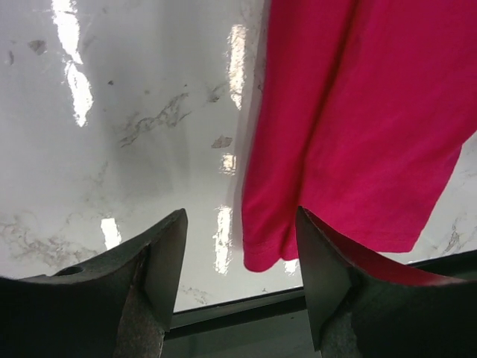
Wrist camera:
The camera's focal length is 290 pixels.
Can you tell me the distance from the gripper's fingers to the red cloth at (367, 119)? about 3.6 inches
